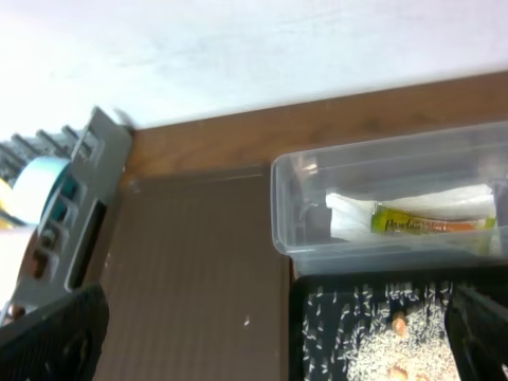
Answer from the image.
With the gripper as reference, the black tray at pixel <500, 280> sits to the right.
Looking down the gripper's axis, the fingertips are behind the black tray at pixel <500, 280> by 23.2 centimeters.
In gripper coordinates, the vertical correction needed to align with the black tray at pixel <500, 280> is 17.8 centimeters down.
